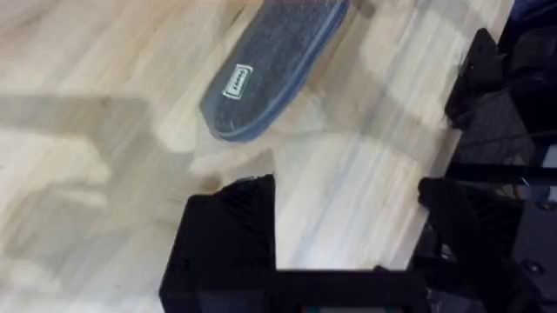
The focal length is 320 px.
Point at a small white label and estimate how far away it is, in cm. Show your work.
Position in the image: (232, 91)
Edge pixels: (230, 97), (244, 65)
Size in pixels = sqrt((244 - 230)^2 + (97 - 65)^2) = 35 px
Real size ≈ 3.5 cm
Distance from the camera = focal length * real size / size in pixels = 320 * 3.5 / 35 = 32.0 cm
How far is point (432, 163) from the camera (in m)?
0.55
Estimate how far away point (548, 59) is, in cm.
43.5
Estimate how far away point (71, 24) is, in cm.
29.4
